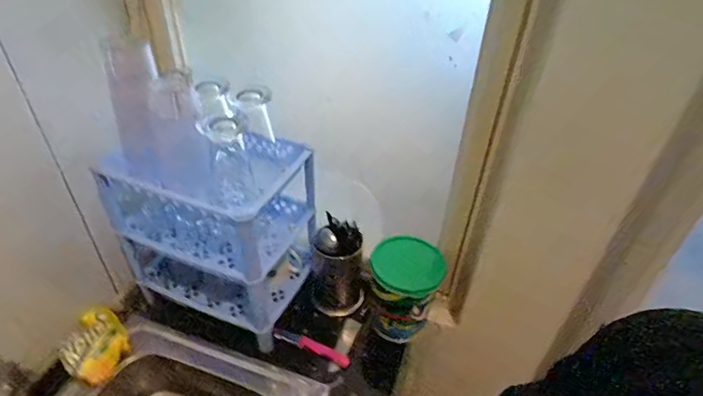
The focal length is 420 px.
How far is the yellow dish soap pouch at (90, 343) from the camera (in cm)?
77.8
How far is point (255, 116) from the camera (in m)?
0.677
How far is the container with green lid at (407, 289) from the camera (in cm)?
79.4
